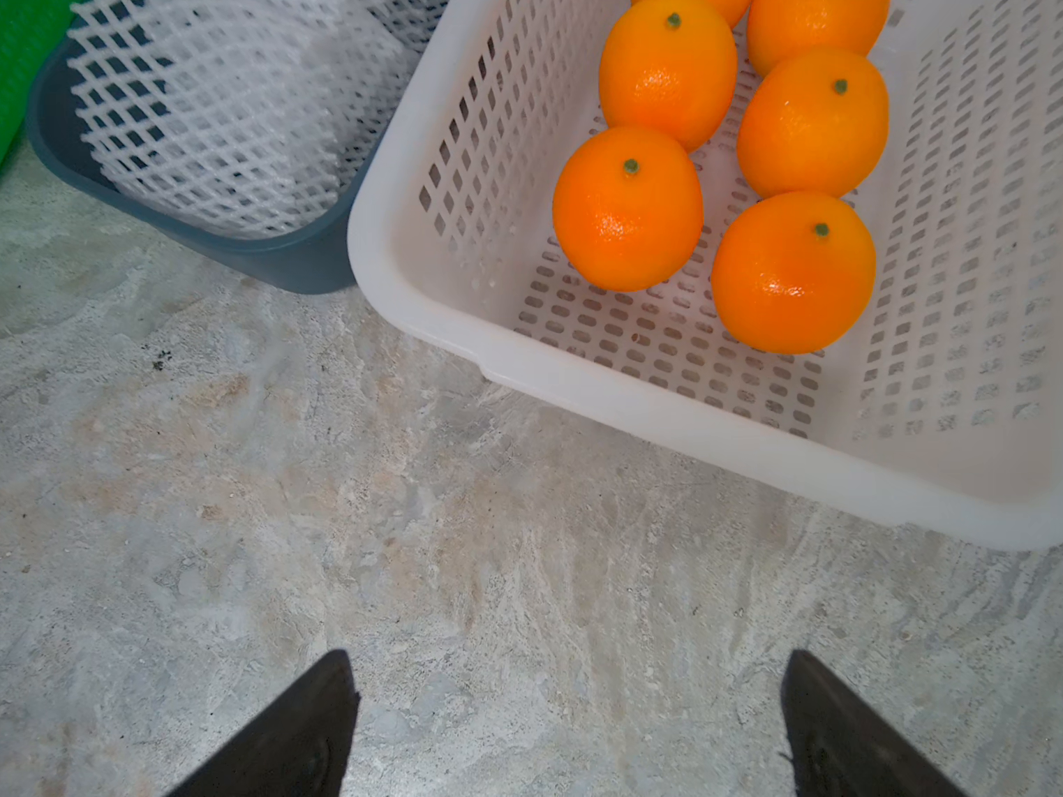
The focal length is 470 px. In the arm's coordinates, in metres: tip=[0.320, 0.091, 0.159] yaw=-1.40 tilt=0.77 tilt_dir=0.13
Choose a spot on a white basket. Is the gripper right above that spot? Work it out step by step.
White basket: at (782, 459)
Spot straight below the gripper: (551, 608)
Error right in the image: about 0.072 m
Error up in the image: about 0.049 m
Image right, in the arm's axes = (cos(yaw), sin(yaw)) = (cos(-1.40), sin(-1.40)) = (0.170, -0.985)
Image up, in the arm's axes = (-sin(yaw), cos(yaw)) = (0.985, 0.170)
Move = error right * image right + error up * image up = 0.072 * (0.170, -0.985) + 0.049 * (0.985, 0.170) = (0.061, -0.063) m
New position = tip + move = (0.320, 0.091) + (0.061, -0.063) = (0.381, 0.028) m
Length of the move = sqrt(0.061^2 + (-0.063)^2) = 0.088 m
Lined up (within 0.02 m)? 0.088 >= 0.02, so no
